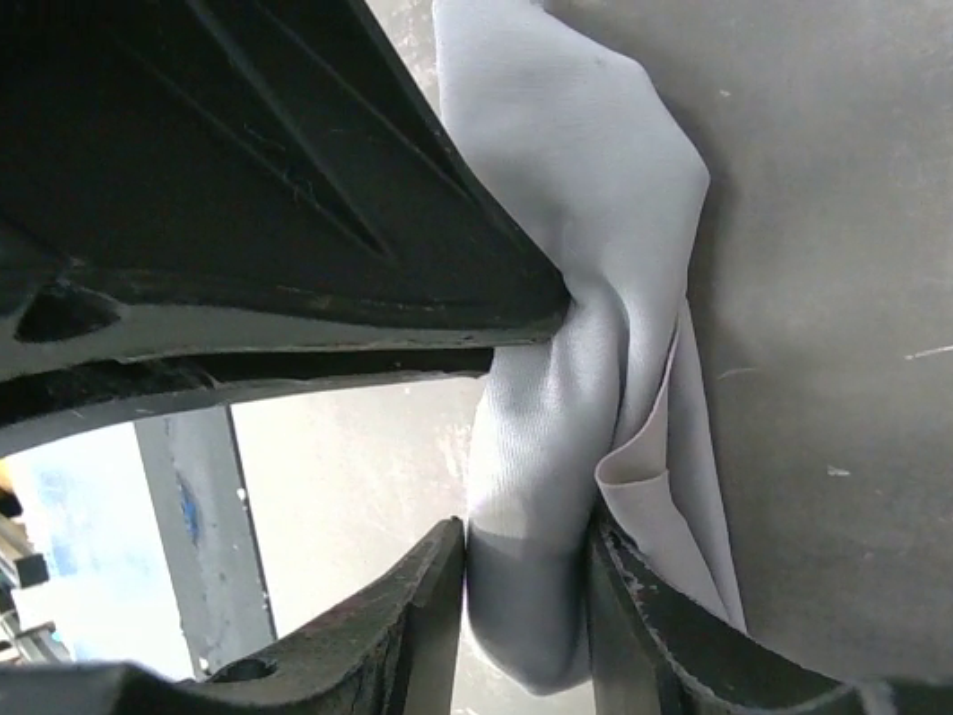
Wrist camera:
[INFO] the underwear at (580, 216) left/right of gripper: right
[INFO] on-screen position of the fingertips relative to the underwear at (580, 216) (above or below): below
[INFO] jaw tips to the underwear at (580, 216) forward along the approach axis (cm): 3.0
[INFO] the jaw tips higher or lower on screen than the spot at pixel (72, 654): higher
